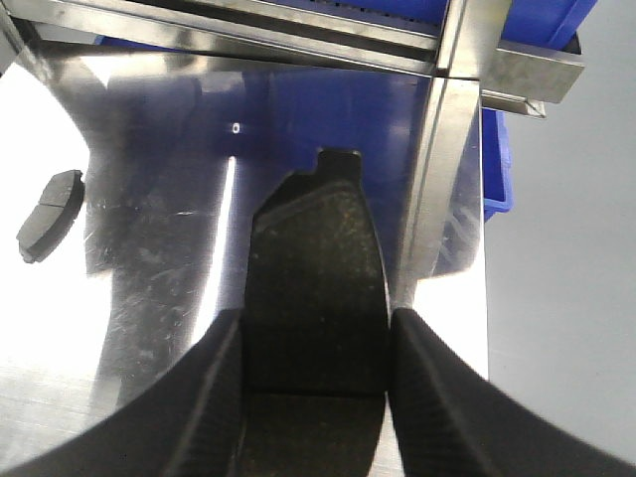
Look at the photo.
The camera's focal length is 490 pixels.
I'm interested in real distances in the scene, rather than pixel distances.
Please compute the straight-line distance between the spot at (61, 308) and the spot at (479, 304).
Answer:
36.5 cm
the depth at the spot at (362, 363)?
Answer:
11.2 cm
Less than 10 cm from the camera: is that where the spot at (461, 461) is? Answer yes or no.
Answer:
Yes
